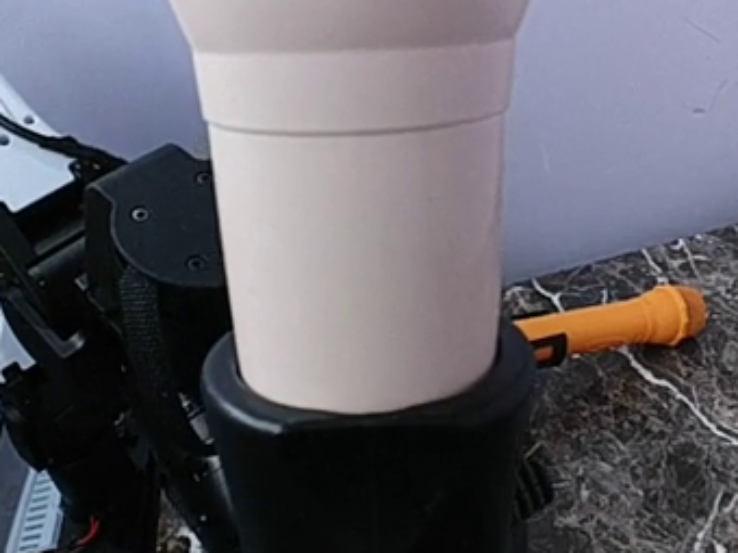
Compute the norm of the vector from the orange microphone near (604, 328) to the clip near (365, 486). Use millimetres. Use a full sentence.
The clip near (365, 486) lies at a distance from the orange microphone near (604, 328) of about 493 mm.
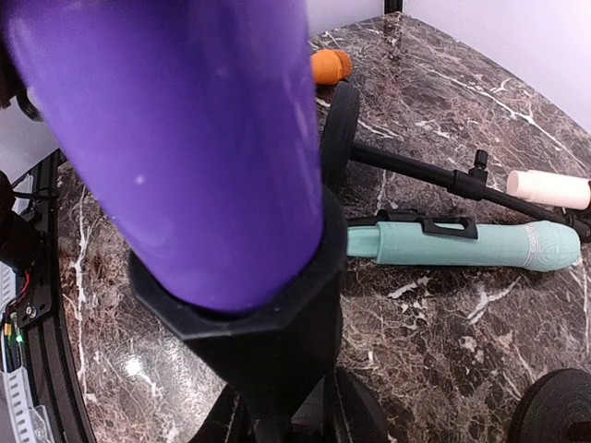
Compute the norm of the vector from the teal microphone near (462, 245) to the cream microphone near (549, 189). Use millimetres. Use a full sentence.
The cream microphone near (549, 189) lies at a distance from the teal microphone near (462, 245) of about 126 mm.
